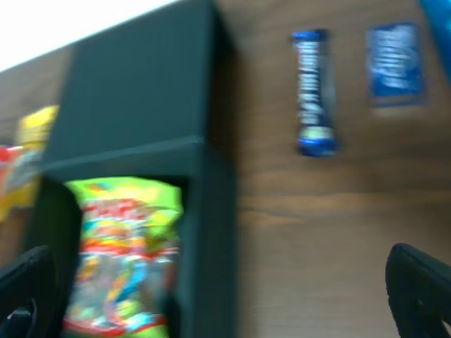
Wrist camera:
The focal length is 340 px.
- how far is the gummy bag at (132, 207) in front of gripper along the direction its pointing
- 21.7 cm.
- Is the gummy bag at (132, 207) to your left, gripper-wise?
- Yes.
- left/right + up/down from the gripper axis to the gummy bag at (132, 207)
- 8.7 cm to the left and 12.7 cm down.
